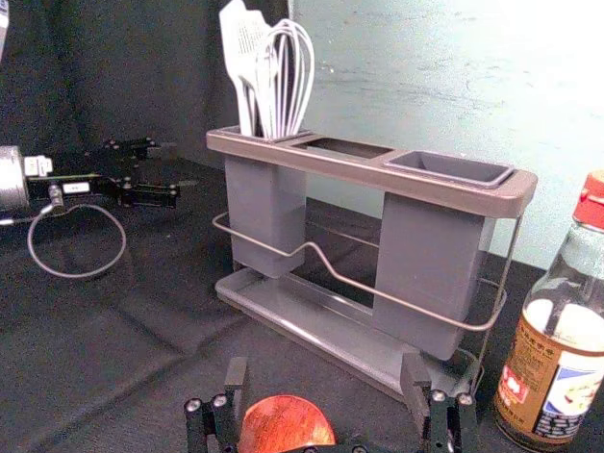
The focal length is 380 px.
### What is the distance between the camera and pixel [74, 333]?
about 32.9 cm

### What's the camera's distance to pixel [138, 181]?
about 37.2 cm

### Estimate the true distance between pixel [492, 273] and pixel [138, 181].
about 39.0 cm

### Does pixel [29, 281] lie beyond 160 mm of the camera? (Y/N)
Y

